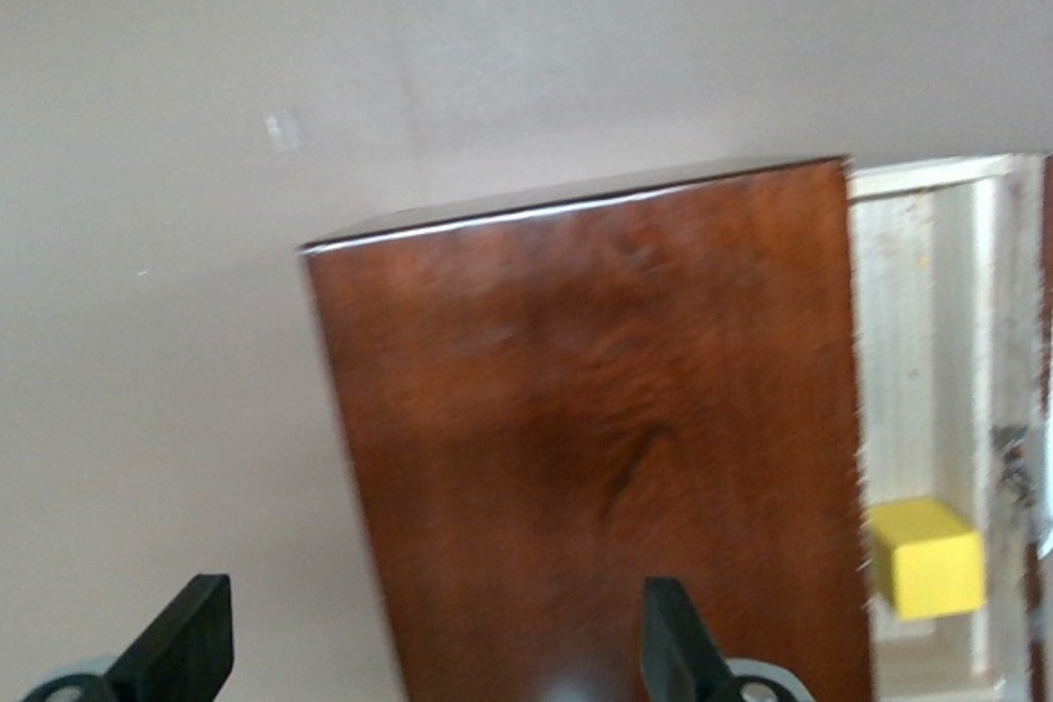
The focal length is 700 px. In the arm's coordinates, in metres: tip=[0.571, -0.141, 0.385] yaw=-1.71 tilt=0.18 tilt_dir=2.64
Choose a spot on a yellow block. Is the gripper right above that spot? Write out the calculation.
Yellow block: pixel (927, 551)
Going straight down, the gripper lands at: (484, 364)
Gap right in the image ≈ 0.271 m
Gap up in the image ≈ -0.144 m
Image right, in the arm's axes = (cos(yaw), sin(yaw)) = (cos(-1.71), sin(-1.71)) = (-0.139, -0.990)
Image up, in the arm's axes = (-sin(yaw), cos(yaw)) = (0.990, -0.139)
Move = gap right × image right + gap up × image up = 0.271 × (-0.139, -0.990) + (-0.144) × (0.990, -0.139) = (-0.180, -0.248) m
Target = tip + move = (0.571, -0.141) + (-0.180, -0.248) = (0.391, -0.389) m
Distance to move = √((-0.180)² + (-0.248)²) = 0.306 m
Lined up (within 0.02 m)? 0.306 ≥ 0.02, so no
